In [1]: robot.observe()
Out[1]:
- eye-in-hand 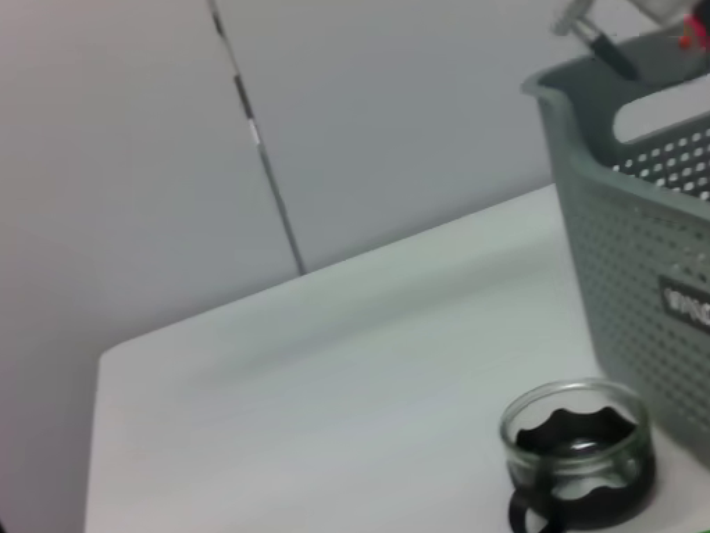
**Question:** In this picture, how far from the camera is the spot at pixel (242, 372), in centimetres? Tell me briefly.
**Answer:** Roughly 72.1 cm.

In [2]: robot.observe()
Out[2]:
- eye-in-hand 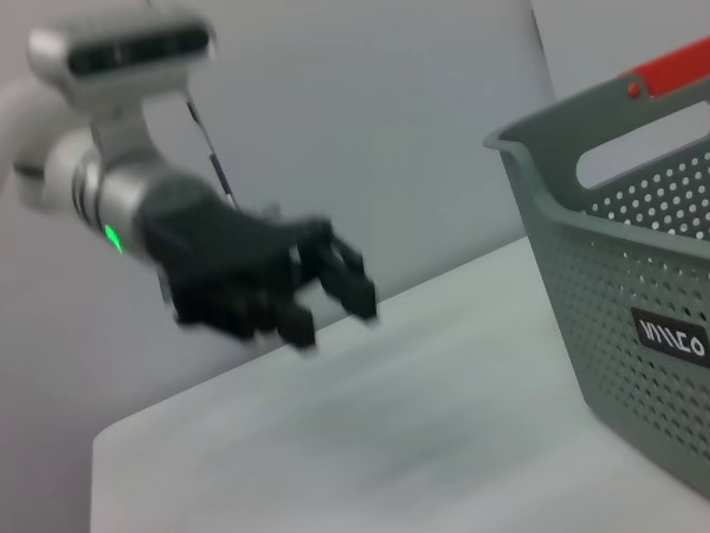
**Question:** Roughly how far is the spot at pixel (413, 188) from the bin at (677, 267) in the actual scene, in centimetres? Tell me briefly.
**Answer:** They're about 57.8 cm apart.

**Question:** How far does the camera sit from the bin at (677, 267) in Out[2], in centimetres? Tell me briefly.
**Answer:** Depth: 36.9 cm.

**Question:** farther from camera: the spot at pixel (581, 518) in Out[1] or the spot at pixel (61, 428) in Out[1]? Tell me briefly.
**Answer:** The spot at pixel (61, 428) in Out[1] is deeper.

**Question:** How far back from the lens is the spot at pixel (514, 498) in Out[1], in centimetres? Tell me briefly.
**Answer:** About 43.4 cm from the camera.

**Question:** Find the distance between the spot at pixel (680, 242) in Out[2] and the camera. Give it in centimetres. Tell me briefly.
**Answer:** I'd say 35.5 cm.

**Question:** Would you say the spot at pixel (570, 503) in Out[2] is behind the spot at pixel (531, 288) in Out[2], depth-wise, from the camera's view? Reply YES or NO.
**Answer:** NO

